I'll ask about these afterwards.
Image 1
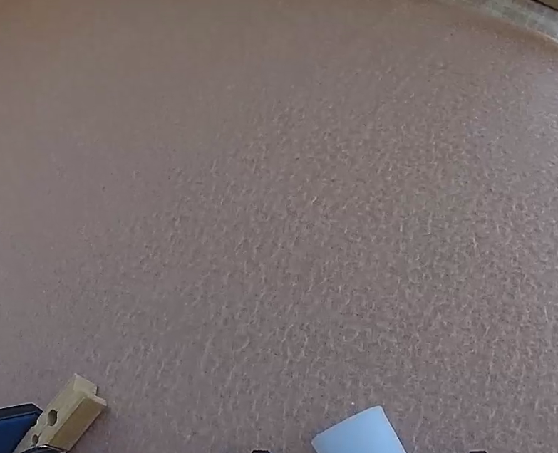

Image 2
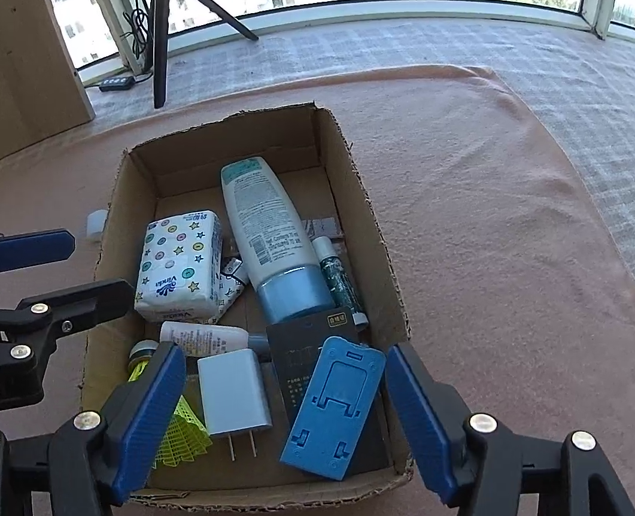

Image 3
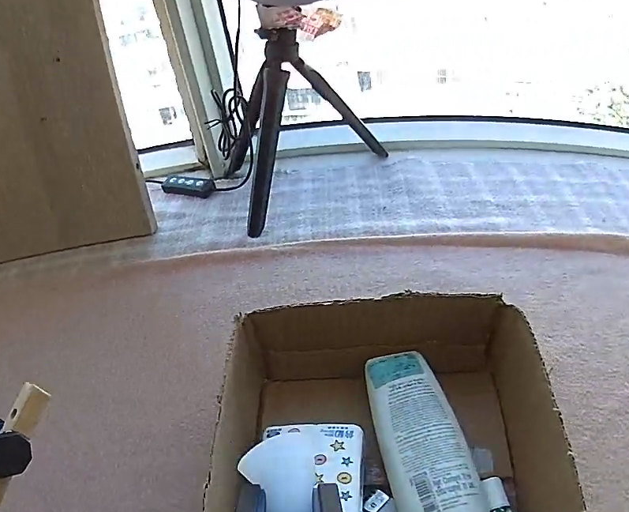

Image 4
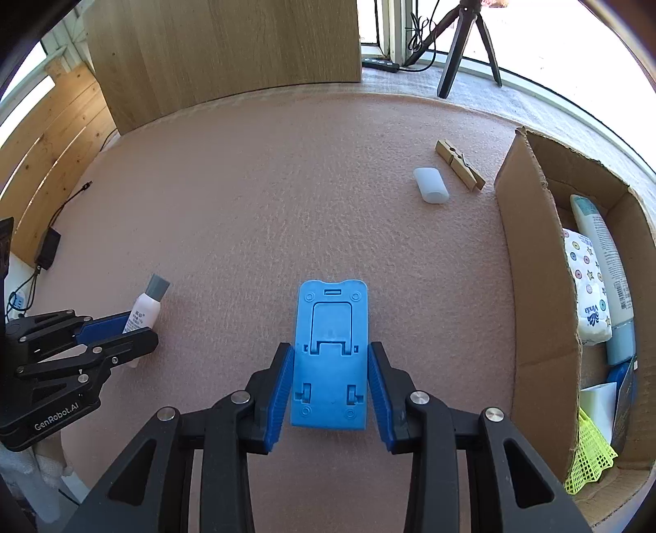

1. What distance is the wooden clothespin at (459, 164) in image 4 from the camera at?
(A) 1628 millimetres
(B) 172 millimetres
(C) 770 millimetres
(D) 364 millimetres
(B)
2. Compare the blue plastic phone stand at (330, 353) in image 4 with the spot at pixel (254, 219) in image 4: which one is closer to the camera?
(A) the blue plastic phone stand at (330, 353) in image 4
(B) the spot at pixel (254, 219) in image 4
(A)
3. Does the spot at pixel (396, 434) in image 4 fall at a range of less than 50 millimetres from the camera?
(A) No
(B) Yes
(A)
